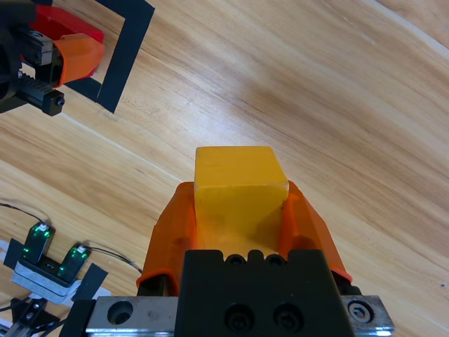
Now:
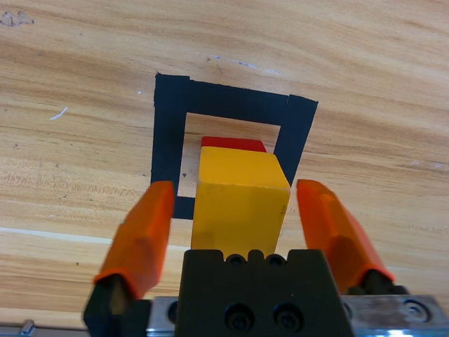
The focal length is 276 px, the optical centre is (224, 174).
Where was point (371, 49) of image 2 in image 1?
out of view
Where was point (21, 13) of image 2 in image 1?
out of view
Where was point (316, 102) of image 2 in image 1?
[153, 8]
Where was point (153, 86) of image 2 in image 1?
out of view
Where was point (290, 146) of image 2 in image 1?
[130, 39]
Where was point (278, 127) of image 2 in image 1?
[123, 19]
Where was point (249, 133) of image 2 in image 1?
[101, 16]
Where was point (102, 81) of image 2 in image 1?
out of view
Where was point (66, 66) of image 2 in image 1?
out of view
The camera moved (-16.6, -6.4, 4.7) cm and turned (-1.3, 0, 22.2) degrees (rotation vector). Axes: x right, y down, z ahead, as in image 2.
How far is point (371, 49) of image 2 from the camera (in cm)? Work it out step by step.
Same point in image 1: out of view, so can't triangulate
Depth ≈ 16.3 cm
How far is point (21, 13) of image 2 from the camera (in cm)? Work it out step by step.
Same point in image 1: out of view, so can't triangulate
Depth ≈ 14.7 cm
